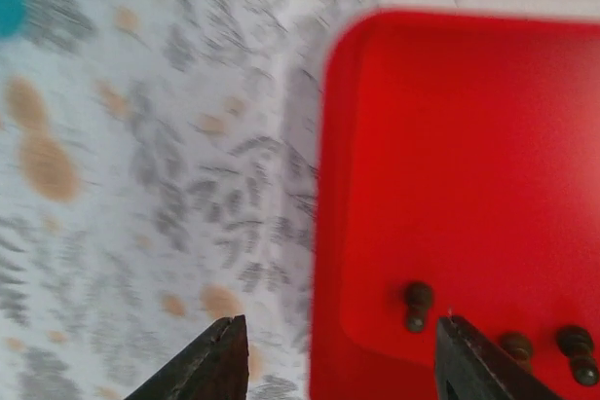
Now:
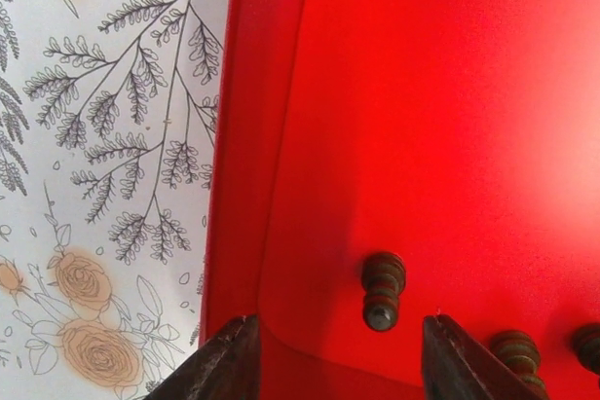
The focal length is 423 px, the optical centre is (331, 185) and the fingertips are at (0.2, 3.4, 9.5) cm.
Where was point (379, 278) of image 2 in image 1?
[415, 298]
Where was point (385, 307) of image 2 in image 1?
[418, 317]
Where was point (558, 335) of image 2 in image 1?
[546, 333]
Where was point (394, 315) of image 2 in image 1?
[424, 322]
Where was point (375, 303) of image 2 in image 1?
[412, 315]
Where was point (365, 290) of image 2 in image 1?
[406, 305]
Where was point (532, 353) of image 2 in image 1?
[527, 347]
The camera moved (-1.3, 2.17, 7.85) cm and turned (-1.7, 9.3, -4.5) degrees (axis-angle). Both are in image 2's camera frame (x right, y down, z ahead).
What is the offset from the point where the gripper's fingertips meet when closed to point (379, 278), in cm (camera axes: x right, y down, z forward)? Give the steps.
In image 1: (415, 298)
Lens distortion: small
Corrected for the turn = (415, 298) rotated by (1.7, -9.3, 4.5) degrees = (337, 286)
Disparity in x = 337 - 379 = -42 px
Pixels from centre = 337 - 331 = 6 px
Depth = (focal length * move right - pixels from centre * move ahead) / disparity = (423 * (-1.3) - 6 * 7.85) / (-42) = (-549.9 - 47.1) / (-42) = -597 / (-42) = 14.2 cm
Right of the camera = (x - centre x) * depth / focal length = (379 - 331) * 14.2 / 423 = 1.6 cm
Down from the camera = (y - centre y) * depth / focal length = (278 - 185) * 14.2 / 423 = 3.1 cm
From the fingertips = (right, down, depth) - fingertips = (1.6, 3.1, 14.2) - (0.2, 3.4, 9.5) = (1.4, -0.3, 4.7) cm
Is that point where the fingertips would close? no
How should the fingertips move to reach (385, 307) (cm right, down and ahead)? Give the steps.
In image 1: (418, 317)
Lens distortion: small
Corrected for the turn = (418, 317) rotated by (1.7, -9.3, 4.5) degrees = (338, 305)
Disparity in x = 338 - 385 = -47 px
Pixels from centre = 338 - 331 = 7 px
Depth = (focal length * move right - pixels from centre * move ahead) / disparity = (423 * (-1.3) - 7 * 7.85) / (-47) = (-549.9 - 54.95) / (-47) = -604.85 / (-47) = 12.9 cm
Right of the camera = (x - centre x) * depth / focal length = (385 - 331) * 12.9 / 423 = 1.6 cm
Down from the camera = (y - centre y) * depth / focal length = (307 - 185) * 12.9 / 423 = 3.7 cm
From the fingertips = (right, down, depth) - fingertips = (1.6, 3.7, 12.9) - (0.2, 3.4, 9.5) = (1.4, 0.3, 3.4) cm
Is that point where the fingertips would close? no
